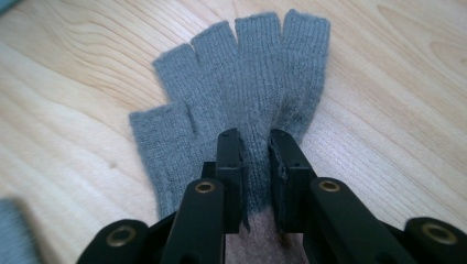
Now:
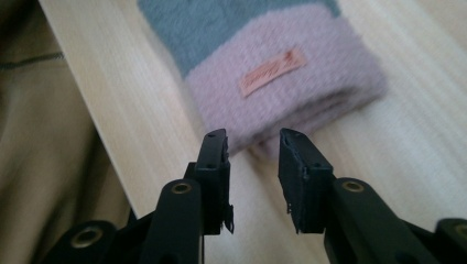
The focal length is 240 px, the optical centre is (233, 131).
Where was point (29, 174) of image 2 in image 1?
out of view
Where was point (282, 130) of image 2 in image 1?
on the gripper
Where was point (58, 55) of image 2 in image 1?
out of view
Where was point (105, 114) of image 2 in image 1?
out of view
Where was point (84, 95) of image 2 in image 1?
out of view
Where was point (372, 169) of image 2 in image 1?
out of view
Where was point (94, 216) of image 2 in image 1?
out of view
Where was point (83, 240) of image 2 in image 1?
on the gripper
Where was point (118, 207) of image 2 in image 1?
out of view
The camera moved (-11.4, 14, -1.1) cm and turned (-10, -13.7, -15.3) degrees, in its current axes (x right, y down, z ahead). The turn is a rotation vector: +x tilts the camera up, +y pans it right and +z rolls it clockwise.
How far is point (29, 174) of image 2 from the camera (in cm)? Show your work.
In image 1: out of view, so can't triangulate
Depth ≈ 16.7 cm
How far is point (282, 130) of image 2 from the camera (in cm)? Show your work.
In image 1: it moves with the camera, so can't triangulate
Depth ≈ 10.8 cm
